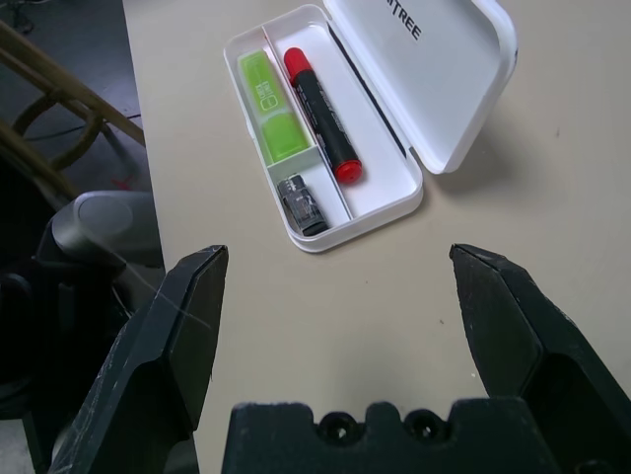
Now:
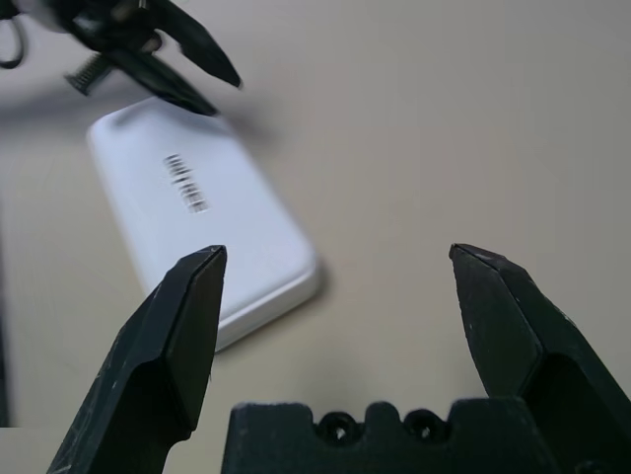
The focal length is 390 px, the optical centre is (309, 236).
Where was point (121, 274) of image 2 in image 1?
[245, 176]
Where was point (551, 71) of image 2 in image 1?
out of view
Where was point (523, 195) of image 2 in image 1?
out of view
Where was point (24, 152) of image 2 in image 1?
[160, 64]
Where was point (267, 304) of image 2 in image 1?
[375, 212]
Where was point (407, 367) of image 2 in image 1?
hidden
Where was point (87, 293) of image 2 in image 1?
[217, 192]
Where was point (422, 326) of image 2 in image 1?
[528, 246]
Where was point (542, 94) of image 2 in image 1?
out of view
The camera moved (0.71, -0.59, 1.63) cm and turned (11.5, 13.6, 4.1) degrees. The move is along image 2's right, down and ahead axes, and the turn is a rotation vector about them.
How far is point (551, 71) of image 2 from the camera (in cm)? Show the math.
Same point in image 1: out of view, so can't triangulate
Depth ≈ 32.6 cm
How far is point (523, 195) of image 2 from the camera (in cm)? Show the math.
Same point in image 1: out of view, so can't triangulate
Depth ≈ 25.2 cm
